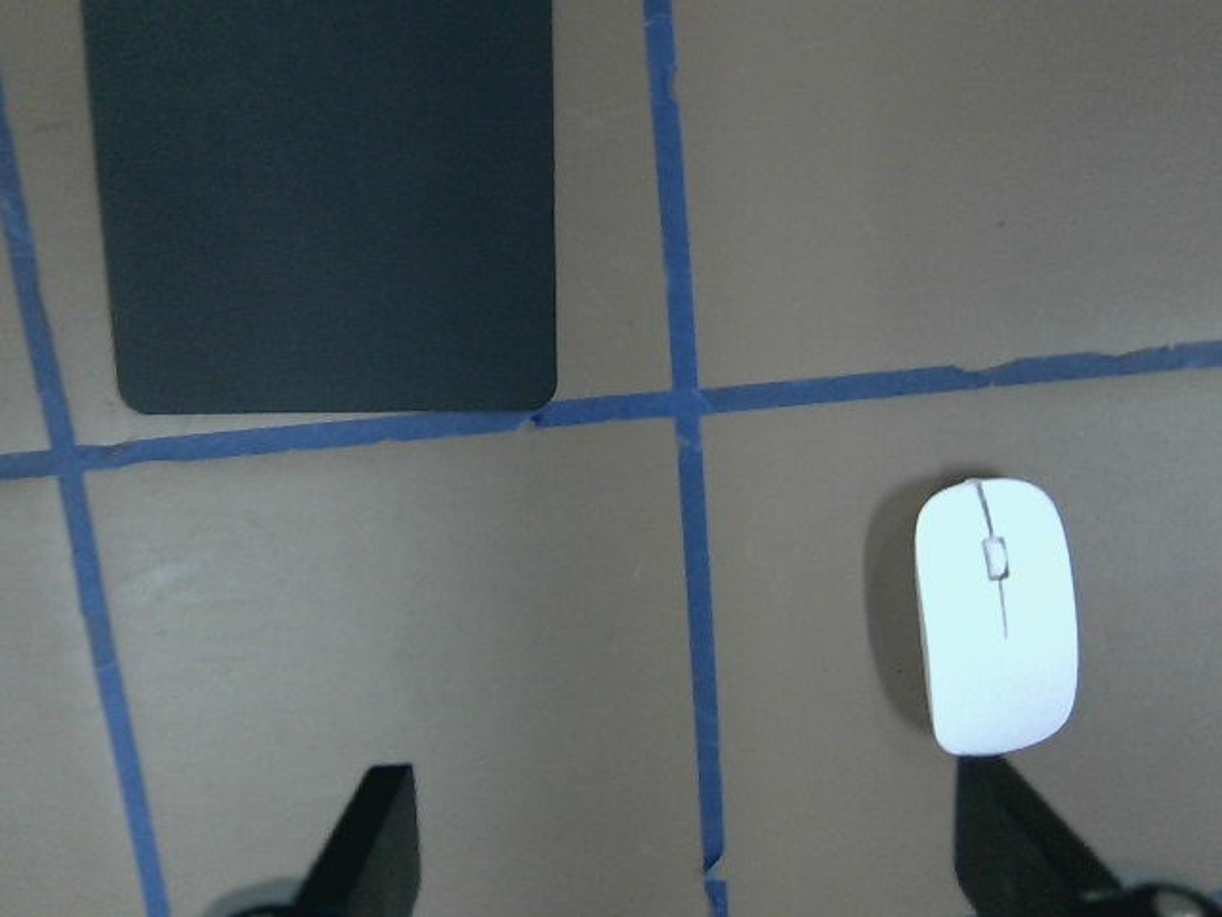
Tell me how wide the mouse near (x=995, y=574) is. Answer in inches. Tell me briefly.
The real width of the mouse near (x=995, y=574) is roughly 2.3in.
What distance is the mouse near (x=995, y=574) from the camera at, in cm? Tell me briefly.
The camera is separated from the mouse near (x=995, y=574) by 32.6cm.
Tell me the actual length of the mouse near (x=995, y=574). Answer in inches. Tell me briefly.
At its longest, the mouse near (x=995, y=574) measures roughly 4.1in.
